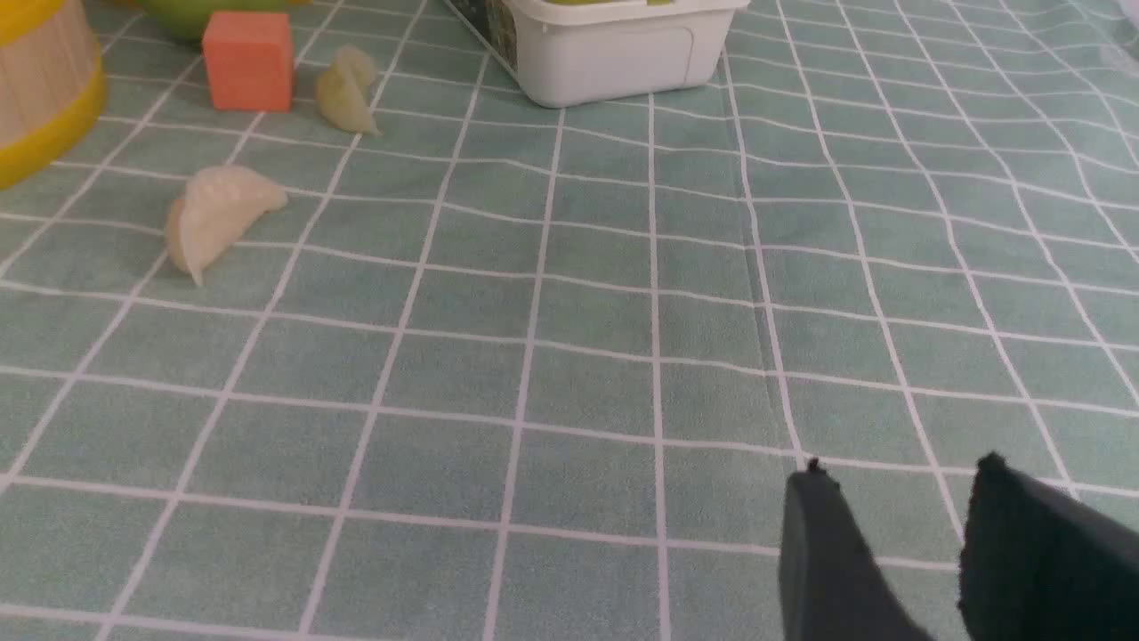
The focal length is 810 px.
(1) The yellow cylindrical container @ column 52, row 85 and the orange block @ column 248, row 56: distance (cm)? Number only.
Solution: 8.1
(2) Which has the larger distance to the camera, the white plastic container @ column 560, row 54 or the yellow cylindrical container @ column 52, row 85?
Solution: white plastic container
